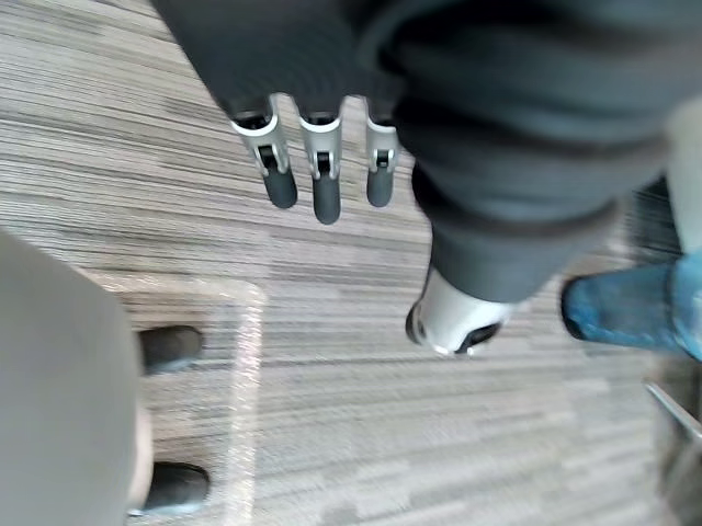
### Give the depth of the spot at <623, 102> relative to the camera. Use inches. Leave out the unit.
2.2

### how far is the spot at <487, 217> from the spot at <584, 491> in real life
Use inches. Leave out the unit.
41.5

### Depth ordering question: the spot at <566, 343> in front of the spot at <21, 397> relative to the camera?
No

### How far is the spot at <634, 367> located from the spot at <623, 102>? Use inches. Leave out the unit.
45.6

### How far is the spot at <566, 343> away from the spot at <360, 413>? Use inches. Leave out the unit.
22.3

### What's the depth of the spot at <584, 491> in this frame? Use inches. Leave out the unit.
32.0

